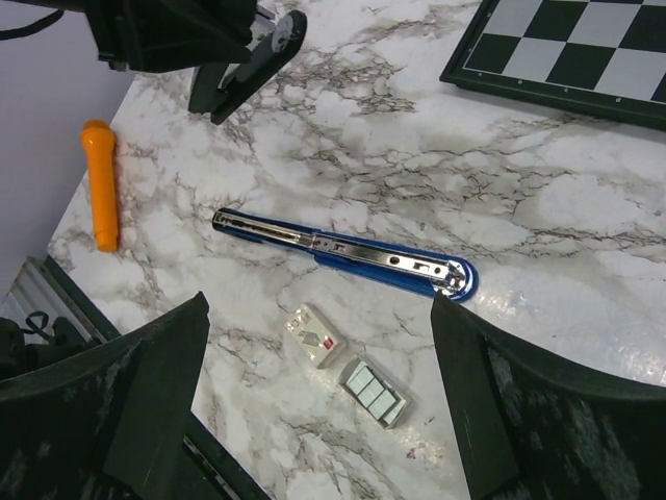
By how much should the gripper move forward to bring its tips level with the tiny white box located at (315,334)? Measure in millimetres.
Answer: 96 millimetres.
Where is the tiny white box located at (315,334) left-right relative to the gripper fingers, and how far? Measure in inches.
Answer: Left 0.4 inches.
